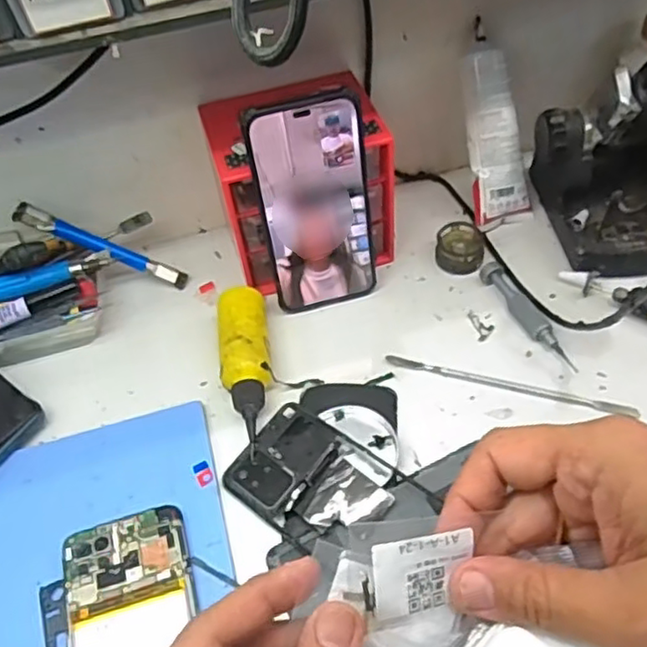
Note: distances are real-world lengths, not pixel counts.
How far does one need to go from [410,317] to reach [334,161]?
134mm

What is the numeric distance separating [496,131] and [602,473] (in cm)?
36.5

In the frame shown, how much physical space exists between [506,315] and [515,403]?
0.250 feet

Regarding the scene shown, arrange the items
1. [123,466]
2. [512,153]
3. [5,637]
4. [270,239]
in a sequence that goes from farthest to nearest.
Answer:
[512,153] → [270,239] → [123,466] → [5,637]

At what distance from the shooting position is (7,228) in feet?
1.716

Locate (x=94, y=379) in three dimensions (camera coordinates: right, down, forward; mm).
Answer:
(-169, 41, 480)

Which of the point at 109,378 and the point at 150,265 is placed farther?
the point at 150,265

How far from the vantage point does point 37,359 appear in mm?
485

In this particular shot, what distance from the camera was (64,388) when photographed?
47.3 centimetres

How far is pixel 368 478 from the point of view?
402 millimetres

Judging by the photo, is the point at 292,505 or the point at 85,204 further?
the point at 85,204

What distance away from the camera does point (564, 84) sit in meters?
0.561

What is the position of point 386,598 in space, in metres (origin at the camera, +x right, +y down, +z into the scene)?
(0.023, 0.100, 0.237)

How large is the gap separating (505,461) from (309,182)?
0.261 m

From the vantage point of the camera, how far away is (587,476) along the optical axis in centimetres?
22.3

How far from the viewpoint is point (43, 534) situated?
39.2 cm

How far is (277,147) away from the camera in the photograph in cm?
42.3

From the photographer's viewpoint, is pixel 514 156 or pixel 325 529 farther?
pixel 514 156

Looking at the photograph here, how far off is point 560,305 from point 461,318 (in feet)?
0.252

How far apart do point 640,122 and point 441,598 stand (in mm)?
369

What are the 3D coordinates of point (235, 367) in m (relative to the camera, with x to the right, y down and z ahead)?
(-0.060, 0.030, 0.440)

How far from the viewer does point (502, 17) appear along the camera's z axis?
1.719ft

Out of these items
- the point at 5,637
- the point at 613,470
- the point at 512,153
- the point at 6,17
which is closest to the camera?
the point at 613,470
